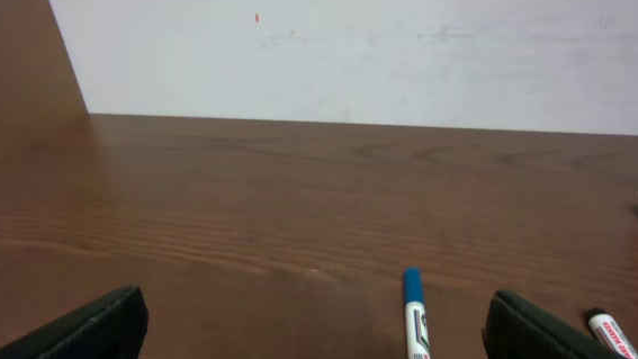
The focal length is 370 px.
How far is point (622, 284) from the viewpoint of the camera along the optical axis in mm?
313

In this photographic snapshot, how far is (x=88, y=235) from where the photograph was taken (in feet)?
1.26

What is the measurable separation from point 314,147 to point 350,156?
0.06m

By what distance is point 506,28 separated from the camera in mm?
512

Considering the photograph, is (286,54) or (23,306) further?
(286,54)

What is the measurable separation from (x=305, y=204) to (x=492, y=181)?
23.4 centimetres

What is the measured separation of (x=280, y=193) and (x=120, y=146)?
12.08 inches

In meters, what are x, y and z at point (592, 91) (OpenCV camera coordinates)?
(0.398, -0.128, 0.534)

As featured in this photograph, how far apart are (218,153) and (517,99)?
0.46 meters

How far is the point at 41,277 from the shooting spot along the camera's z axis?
33.1 cm

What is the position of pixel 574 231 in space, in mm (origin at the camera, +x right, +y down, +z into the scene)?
(260, 53, 374)

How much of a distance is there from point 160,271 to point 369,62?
0.42m

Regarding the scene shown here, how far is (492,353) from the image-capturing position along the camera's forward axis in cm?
9.4

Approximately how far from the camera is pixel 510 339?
0.283ft

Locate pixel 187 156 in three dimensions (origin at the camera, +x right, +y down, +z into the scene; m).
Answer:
(-0.196, -0.033, 0.538)

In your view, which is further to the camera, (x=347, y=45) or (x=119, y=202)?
(x=347, y=45)

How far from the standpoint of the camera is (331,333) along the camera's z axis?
0.906ft

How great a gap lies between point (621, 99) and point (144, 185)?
681 mm

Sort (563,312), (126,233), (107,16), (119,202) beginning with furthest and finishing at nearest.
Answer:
(107,16)
(119,202)
(126,233)
(563,312)

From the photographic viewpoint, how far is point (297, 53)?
0.58 meters

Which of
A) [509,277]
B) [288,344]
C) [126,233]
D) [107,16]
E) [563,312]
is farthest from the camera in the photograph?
[107,16]

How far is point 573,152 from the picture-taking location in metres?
0.52

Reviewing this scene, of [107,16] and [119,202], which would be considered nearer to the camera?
[119,202]
